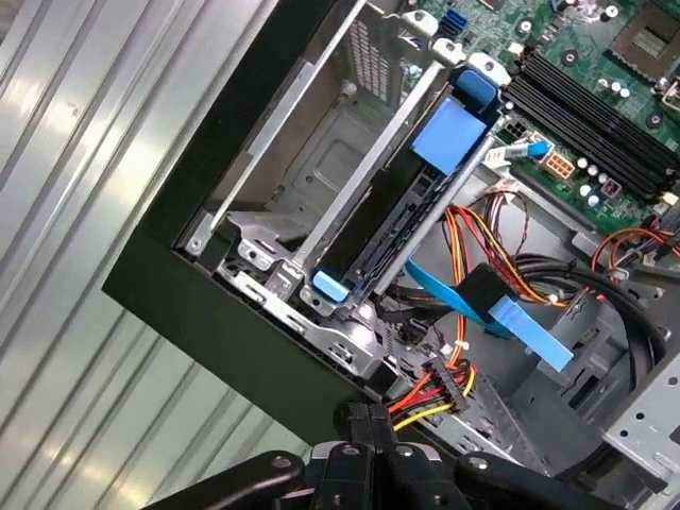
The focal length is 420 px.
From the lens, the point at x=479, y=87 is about 6.7 in away.
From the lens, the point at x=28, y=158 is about 14.4 in away.
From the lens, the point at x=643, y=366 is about 8.5 in away.
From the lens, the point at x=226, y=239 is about 7.1 in away.
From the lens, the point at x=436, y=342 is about 13.3 in away.
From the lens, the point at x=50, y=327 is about 15.1 in away.
